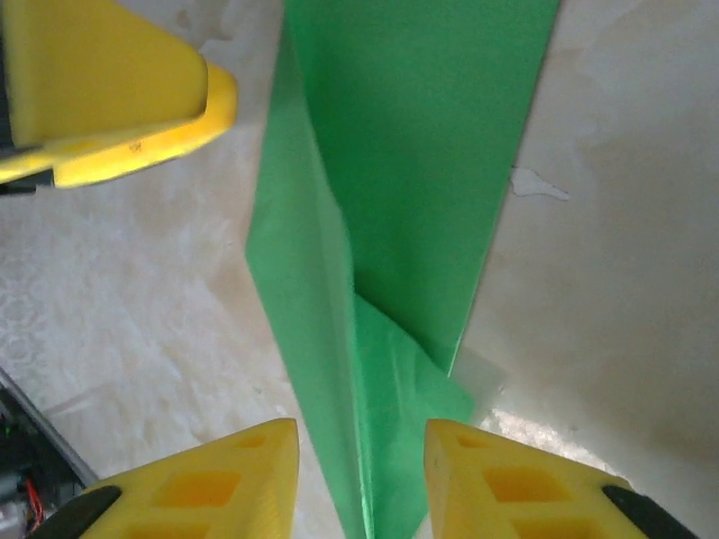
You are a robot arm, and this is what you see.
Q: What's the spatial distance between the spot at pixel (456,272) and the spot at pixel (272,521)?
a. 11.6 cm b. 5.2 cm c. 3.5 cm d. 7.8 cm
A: d
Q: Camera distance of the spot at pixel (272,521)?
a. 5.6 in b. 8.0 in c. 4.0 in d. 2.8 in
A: d
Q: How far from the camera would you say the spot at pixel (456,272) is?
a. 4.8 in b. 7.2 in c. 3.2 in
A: a
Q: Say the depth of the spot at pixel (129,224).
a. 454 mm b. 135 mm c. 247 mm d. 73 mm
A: c
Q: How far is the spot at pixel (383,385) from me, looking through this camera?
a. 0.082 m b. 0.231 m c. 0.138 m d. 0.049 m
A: c
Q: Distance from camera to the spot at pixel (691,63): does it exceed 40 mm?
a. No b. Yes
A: b
